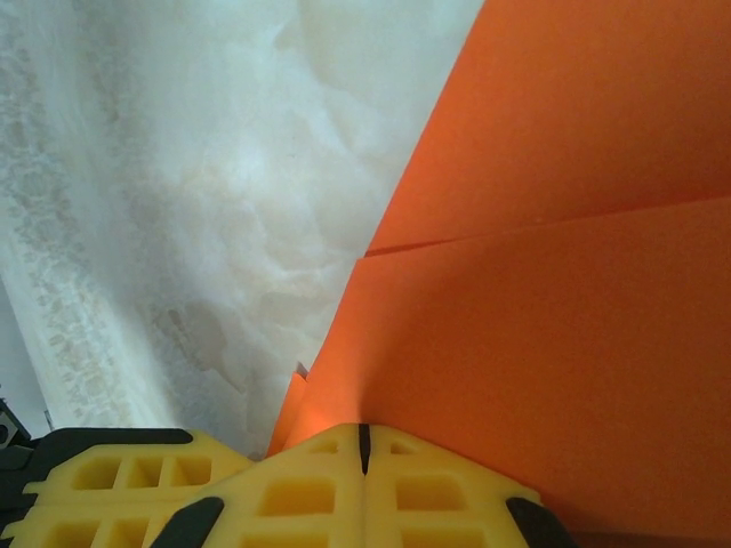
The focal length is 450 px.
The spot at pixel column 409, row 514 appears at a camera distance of 0.060 m.
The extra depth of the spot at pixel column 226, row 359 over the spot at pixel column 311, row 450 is 0.058 m.
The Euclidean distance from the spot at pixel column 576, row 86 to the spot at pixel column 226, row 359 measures 0.118 m.
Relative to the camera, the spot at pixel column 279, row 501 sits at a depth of 0.072 m.
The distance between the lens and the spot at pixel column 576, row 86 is 0.049 m.
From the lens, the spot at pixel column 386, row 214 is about 0.073 m away.
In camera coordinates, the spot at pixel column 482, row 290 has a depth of 0.064 m.
